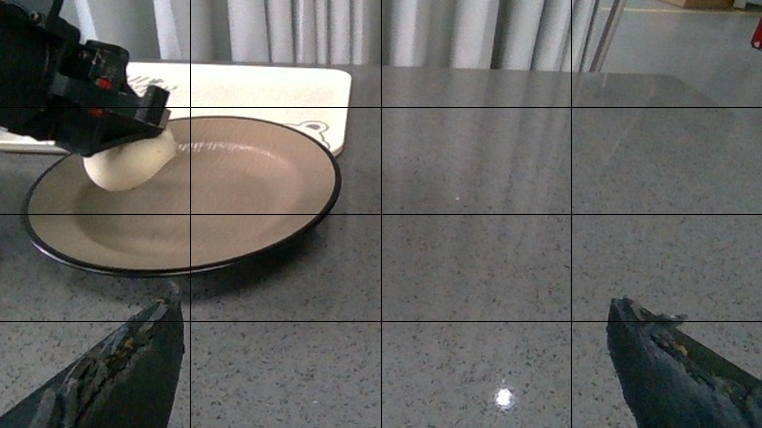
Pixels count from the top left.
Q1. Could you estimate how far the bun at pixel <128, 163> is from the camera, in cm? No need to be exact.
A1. 35

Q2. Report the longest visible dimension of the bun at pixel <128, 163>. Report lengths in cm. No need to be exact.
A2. 6

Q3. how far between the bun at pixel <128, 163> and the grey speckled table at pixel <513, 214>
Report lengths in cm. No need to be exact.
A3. 31

